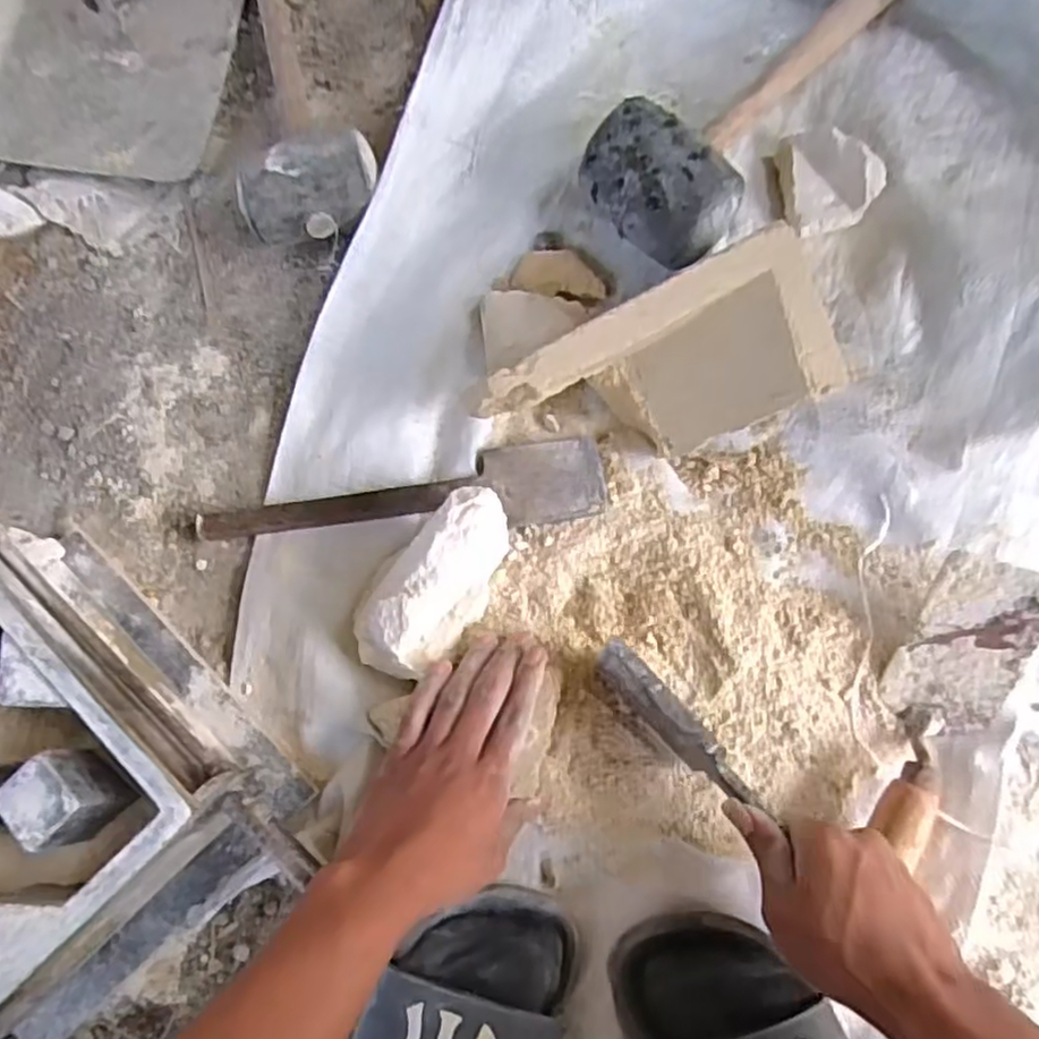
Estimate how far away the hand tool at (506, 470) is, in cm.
53.8
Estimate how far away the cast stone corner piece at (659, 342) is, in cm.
48.4
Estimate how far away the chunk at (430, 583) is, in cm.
50.5
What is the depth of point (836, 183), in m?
0.52
